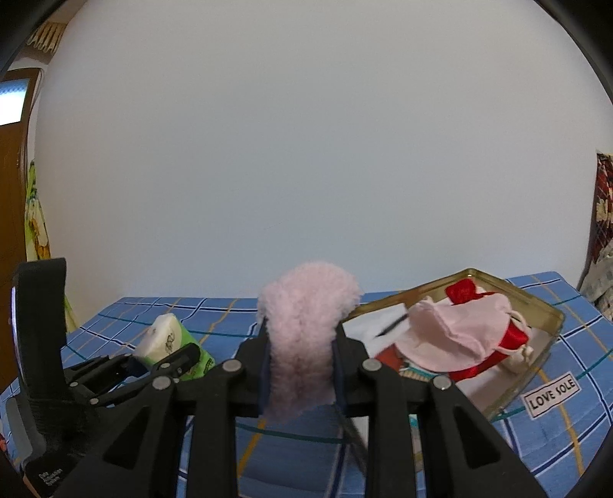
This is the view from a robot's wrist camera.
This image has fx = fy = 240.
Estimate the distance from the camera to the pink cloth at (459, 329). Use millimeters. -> 156 mm
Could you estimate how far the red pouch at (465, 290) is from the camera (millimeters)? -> 200 mm
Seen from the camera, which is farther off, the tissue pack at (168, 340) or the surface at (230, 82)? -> the surface at (230, 82)
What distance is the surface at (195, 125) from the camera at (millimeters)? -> 353 mm
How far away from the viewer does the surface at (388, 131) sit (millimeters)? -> 304 mm
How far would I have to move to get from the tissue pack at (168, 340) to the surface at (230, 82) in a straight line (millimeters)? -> 412 mm
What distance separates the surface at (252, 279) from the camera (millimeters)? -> 434 mm
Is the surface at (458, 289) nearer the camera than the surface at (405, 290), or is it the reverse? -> the surface at (458, 289)
